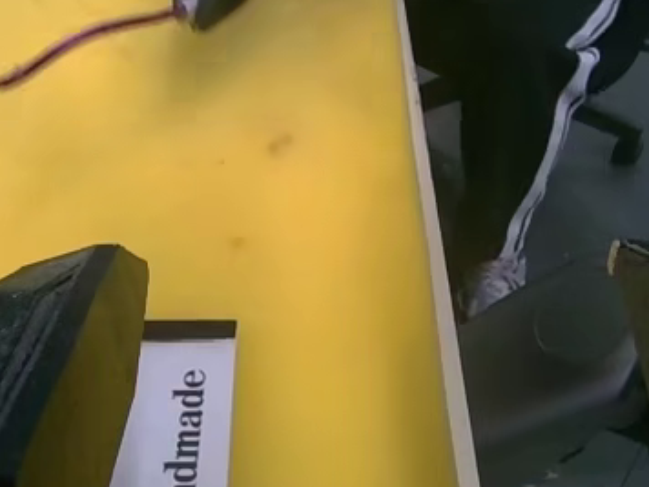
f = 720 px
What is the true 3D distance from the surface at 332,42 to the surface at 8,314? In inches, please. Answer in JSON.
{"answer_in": 8.8}
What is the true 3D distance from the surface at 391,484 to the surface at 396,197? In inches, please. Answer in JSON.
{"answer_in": 3.6}
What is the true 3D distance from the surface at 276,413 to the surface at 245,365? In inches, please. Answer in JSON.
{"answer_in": 0.6}
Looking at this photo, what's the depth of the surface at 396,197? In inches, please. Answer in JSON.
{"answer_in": 8.9}
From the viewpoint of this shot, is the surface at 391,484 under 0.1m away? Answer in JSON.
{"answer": false}
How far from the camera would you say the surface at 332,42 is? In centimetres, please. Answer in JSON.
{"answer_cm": 27.7}
